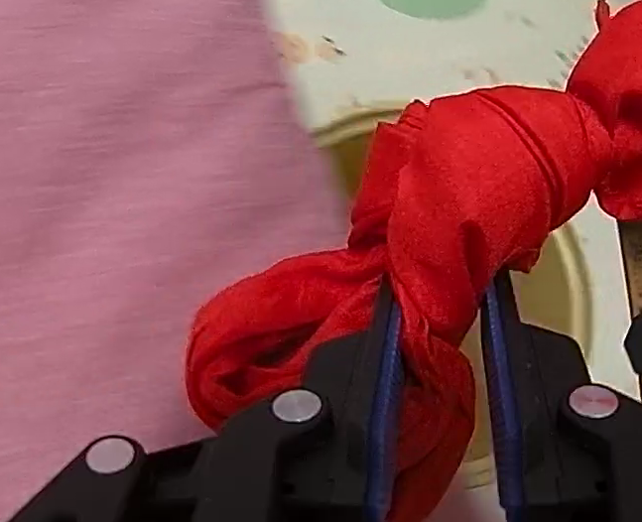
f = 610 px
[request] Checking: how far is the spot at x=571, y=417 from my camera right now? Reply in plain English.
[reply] 7.4 cm, roughly.
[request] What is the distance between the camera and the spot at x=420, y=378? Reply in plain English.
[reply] The camera is 11.0 cm from the spot at x=420, y=378.
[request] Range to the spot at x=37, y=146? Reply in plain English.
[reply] Somewhere near 14.3 cm.
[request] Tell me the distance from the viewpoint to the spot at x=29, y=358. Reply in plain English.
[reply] I'd say 12.8 cm.
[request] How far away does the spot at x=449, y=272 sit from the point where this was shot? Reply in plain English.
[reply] About 10.6 cm from the camera.
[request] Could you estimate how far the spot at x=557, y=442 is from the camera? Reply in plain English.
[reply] I'd say 7.4 cm.
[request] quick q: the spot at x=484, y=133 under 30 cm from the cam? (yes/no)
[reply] yes
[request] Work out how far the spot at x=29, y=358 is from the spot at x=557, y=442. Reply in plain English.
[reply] They're about 11.1 cm apart.
